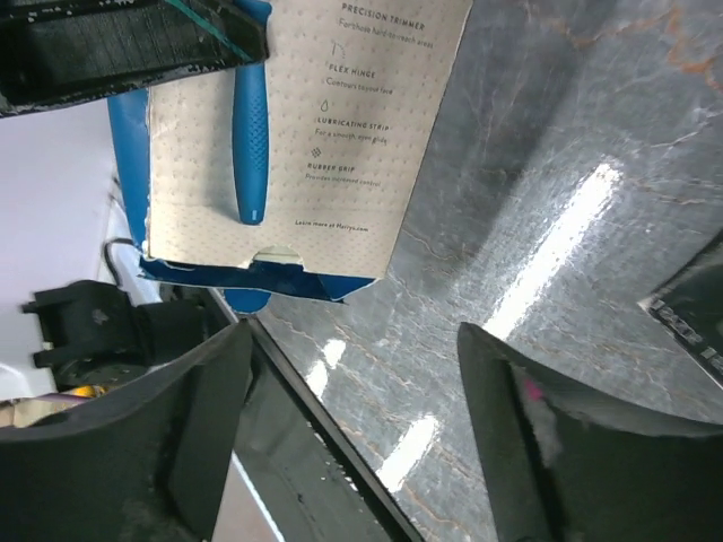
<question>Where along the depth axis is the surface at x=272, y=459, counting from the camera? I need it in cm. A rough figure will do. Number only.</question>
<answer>40</answer>
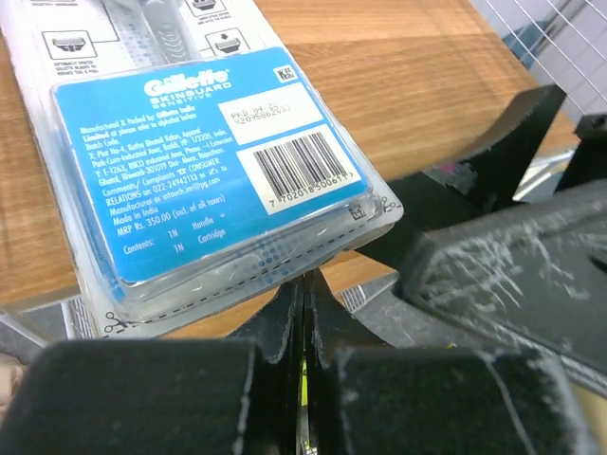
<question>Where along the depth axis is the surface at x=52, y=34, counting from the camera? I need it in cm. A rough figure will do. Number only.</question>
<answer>13</answer>
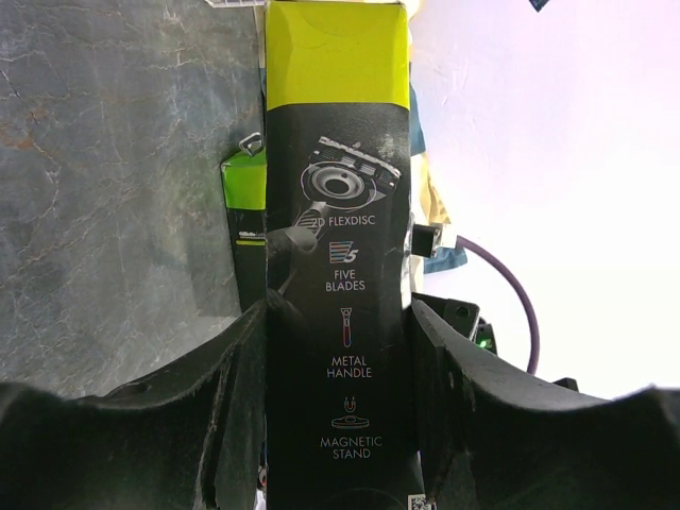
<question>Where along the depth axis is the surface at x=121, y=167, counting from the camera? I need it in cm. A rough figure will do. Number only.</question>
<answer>25</answer>
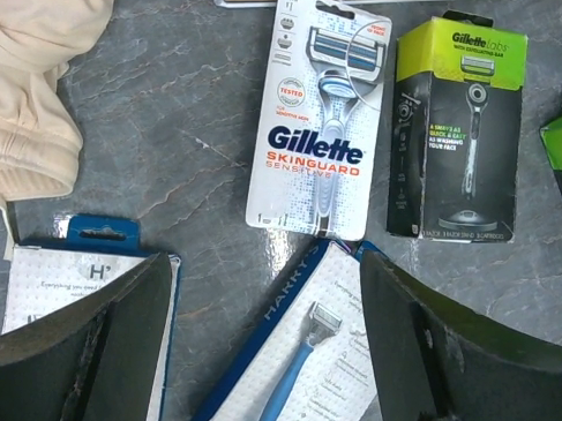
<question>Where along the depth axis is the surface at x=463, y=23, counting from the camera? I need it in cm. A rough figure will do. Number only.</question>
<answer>38</answer>
